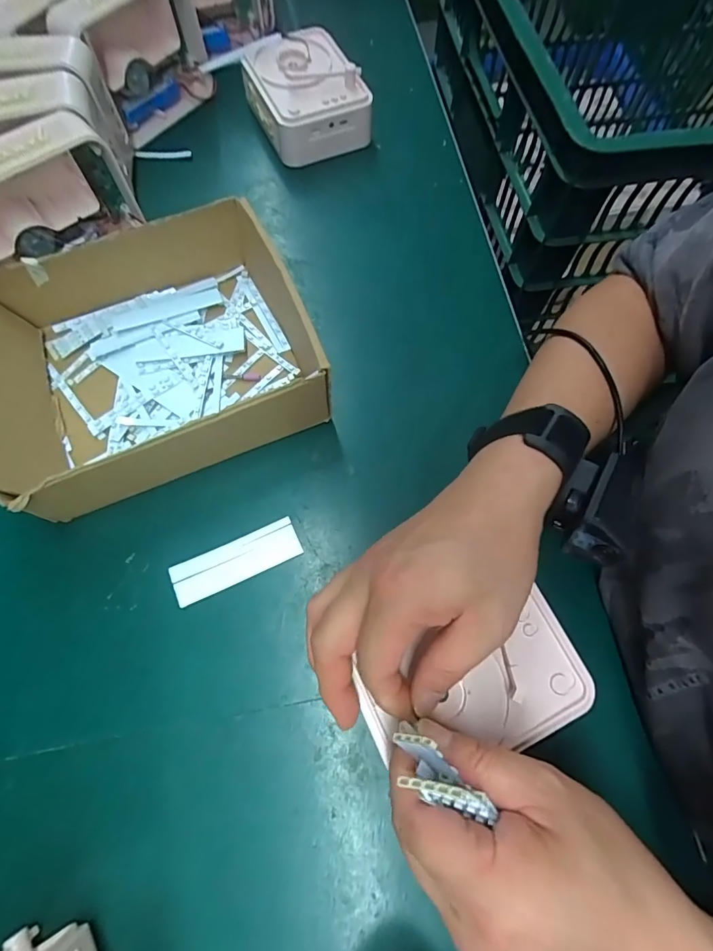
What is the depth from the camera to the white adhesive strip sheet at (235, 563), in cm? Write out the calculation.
Edges: (173, 589), (297, 535)
Real size across the line of sight: about 9.4 cm
Size in the image = sqrt((297 - 173)^2 + (589 - 535)^2) = 135 px
Focal length: about 440 px
Distance = focal length * real size / size in the image = 440 * 9.4 / 135 = 30.6 cm
